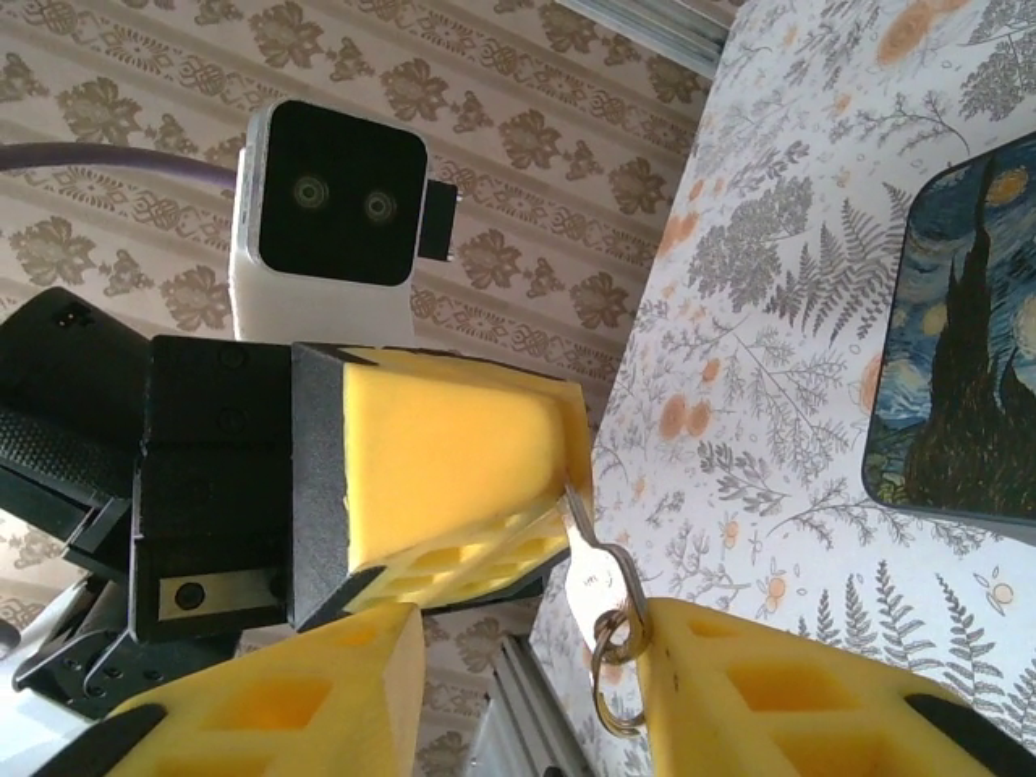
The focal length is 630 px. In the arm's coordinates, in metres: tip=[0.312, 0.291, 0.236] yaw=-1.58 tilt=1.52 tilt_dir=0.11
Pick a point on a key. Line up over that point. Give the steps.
Key: at (596, 568)
Going straight down, the gripper lands: right of the picture
Gap right in the picture ≈ 0.013 m (measured parallel to the ground, though from here the point appears left of the landing spot)
Gap up in the picture ≈ 0.002 m
Picture right, in the arm's axes = (cos(yaw), sin(yaw)) = (cos(-1.58), sin(-1.58)) = (-0.009, -1.000)
Picture up, in the arm's axes = (-sin(yaw), cos(yaw)) = (1.000, -0.009)
Move = gap right * picture right + gap up * picture up = 0.013 * (-0.009, -1.000) + 0.002 * (1.000, -0.009) = (0.002, -0.013) m
Target = tip + move = (0.312, 0.291) + (0.002, -0.013) = (0.314, 0.278) m
Length of the move = sqrt(0.002^2 + (-0.013)^2) = 0.013 m
Lined up before moving (within 0.02 m)? 0.013 < 0.02, so yes
